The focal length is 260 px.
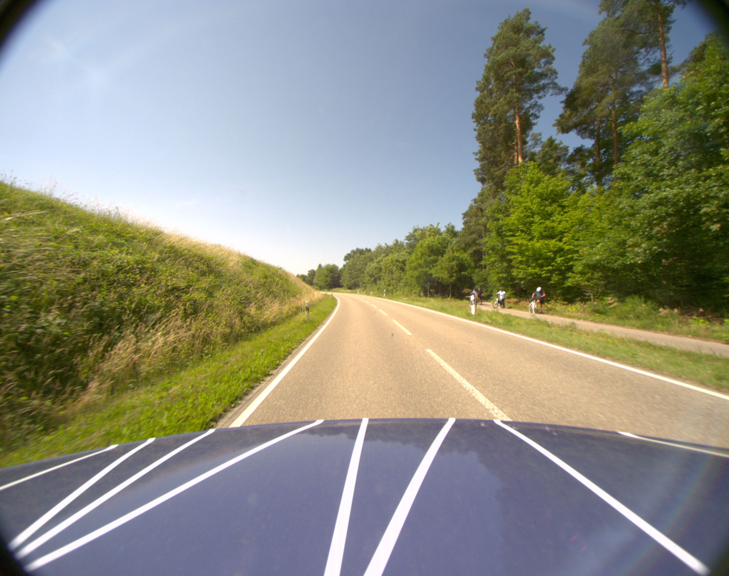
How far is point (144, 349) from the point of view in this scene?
5375 mm

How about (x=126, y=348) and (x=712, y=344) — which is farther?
(x=712, y=344)

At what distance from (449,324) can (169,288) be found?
10.2 meters

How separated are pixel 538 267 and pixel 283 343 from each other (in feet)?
60.1

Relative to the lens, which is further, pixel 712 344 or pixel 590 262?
pixel 590 262

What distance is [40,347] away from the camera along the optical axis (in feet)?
13.5

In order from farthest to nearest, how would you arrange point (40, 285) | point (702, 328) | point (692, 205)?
point (702, 328), point (692, 205), point (40, 285)

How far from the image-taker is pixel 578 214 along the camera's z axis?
16.1 meters

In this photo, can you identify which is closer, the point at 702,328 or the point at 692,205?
the point at 692,205

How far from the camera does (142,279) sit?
743cm

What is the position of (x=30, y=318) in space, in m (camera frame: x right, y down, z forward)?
(-5.58, 0.46, 4.26)

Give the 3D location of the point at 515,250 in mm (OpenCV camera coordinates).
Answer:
(13211, -3596, 22586)

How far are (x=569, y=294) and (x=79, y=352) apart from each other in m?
23.7

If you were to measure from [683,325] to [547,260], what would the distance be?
27.7 feet

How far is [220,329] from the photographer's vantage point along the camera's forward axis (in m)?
7.59

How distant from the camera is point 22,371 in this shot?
3694 mm

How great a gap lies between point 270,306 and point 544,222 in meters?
18.8

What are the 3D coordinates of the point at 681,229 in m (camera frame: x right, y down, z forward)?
(10.70, -2.08, 8.69)

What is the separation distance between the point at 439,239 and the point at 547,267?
19780 millimetres

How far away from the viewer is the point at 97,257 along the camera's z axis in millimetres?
6538

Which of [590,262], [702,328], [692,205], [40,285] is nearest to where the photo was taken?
[40,285]

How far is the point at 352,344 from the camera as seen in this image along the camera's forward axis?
7672mm

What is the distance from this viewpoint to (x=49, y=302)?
4.65m
